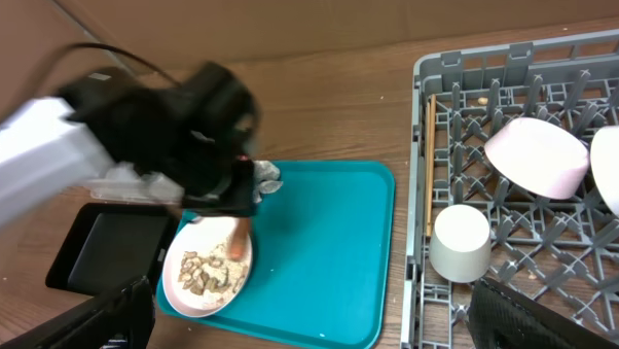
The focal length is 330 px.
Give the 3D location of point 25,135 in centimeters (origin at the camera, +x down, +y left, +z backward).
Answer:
(-2.9, 20.8, -24.2)

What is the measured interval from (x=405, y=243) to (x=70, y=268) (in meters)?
0.71

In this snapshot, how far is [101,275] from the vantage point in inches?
27.28

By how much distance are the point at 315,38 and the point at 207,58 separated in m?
0.33

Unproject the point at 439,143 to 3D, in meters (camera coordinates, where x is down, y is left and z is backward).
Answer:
(-0.052, -0.217, -0.554)

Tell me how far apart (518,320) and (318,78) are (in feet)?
2.33

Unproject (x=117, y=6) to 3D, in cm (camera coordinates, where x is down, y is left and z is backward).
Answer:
(-41.1, 47.0, -80.8)

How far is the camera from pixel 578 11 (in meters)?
0.56

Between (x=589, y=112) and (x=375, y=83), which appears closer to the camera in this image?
(x=589, y=112)

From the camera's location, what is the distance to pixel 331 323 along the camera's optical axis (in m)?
0.49

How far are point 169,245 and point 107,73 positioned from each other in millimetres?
450

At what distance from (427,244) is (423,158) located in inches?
5.02

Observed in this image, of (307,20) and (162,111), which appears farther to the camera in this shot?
(307,20)

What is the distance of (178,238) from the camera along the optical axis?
63.5 centimetres

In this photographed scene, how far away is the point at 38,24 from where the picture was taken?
0.85m

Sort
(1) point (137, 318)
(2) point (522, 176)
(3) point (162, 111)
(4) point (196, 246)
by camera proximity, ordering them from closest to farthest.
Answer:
(1) point (137, 318) → (3) point (162, 111) → (2) point (522, 176) → (4) point (196, 246)

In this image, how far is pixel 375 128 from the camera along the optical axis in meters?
0.62

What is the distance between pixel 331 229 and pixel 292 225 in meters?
0.07

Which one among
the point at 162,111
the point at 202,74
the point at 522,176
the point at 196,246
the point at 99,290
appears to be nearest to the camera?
the point at 162,111

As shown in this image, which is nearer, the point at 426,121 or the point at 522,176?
the point at 522,176

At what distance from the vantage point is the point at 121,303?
0.08 m

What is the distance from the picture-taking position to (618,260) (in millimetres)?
393

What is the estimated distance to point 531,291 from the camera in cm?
41.8
